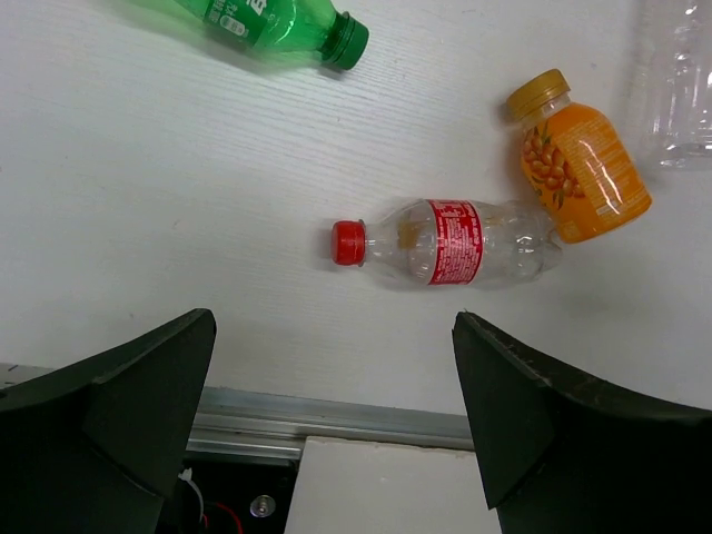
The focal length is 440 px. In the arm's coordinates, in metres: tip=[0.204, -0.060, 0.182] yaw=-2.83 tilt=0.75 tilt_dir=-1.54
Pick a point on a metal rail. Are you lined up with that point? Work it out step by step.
Metal rail: at (333, 416)
Going straight down, the gripper lands at: (282, 254)
Offset right in the image ~ 0.038 m
Offset up in the image ~ -0.134 m
Image right, in the arm's axes = (cos(yaw), sin(yaw)) = (cos(-2.83), sin(-2.83)) = (-0.952, -0.307)
Image up, in the arm's axes = (-sin(yaw), cos(yaw)) = (0.307, -0.952)
Move = offset right * image right + offset up * image up = 0.038 * (-0.952, -0.307) + (-0.134) * (0.307, -0.952) = (-0.077, 0.116) m
Target = tip + move = (0.204, -0.060) + (-0.077, 0.116) = (0.127, 0.056) m
Distance to move = sqrt((-0.077)**2 + 0.116**2) = 0.139 m
Lined up (within 0.02 m)? 0.139 >= 0.02, so no
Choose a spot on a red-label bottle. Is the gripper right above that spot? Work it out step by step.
Red-label bottle: at (451, 241)
Going straight down, the gripper lands at: (282, 254)
Offset right in the image ~ 0.102 m
Offset up in the image ~ 0.012 m
Image right, in the arm's axes = (cos(yaw), sin(yaw)) = (cos(-2.83), sin(-2.83)) = (-0.952, -0.307)
Image up, in the arm's axes = (-sin(yaw), cos(yaw)) = (0.307, -0.952)
Move = offset right * image right + offset up * image up = 0.102 * (-0.952, -0.307) + 0.012 * (0.307, -0.952) = (-0.093, -0.043) m
Target = tip + move = (0.204, -0.060) + (-0.093, -0.043) = (0.111, -0.103) m
Distance to move = sqrt((-0.093)**2 + (-0.043)**2) = 0.102 m
Lined up (within 0.02 m)? 0.102 >= 0.02, so no
